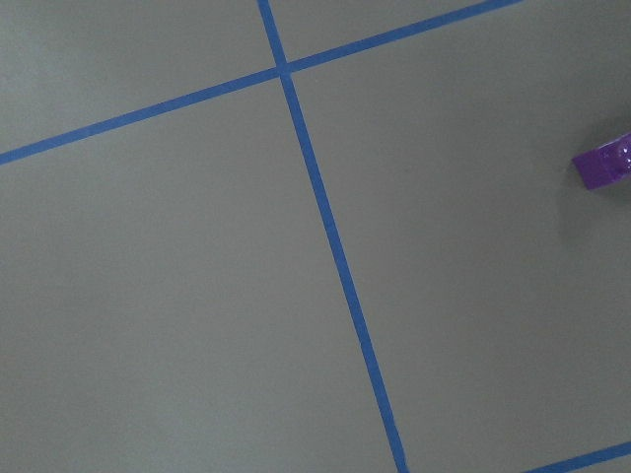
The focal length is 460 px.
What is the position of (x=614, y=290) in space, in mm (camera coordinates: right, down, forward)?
(255, 44, 391)

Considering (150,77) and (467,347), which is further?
(150,77)

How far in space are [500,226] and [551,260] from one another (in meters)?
0.05

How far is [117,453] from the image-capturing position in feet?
1.34

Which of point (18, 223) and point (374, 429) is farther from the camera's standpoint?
point (18, 223)

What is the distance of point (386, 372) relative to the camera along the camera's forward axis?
0.40 metres

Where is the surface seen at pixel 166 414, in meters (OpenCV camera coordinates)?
(-0.133, 0.156, 0.408)

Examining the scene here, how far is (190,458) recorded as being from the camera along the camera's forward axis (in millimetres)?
405

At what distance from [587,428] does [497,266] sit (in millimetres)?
155

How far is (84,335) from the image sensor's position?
1.361 ft

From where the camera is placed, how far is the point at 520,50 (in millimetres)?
404

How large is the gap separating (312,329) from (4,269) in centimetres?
28.9

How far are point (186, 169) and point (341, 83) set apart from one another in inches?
6.30

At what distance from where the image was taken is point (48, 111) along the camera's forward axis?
16.73 inches

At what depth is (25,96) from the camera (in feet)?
1.40

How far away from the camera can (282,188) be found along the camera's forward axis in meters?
0.41

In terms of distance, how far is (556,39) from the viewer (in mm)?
403

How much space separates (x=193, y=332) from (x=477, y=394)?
0.25 m

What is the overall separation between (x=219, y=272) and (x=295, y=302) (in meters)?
0.07

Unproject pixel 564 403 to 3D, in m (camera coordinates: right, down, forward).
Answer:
(0.211, 0.140, 0.389)
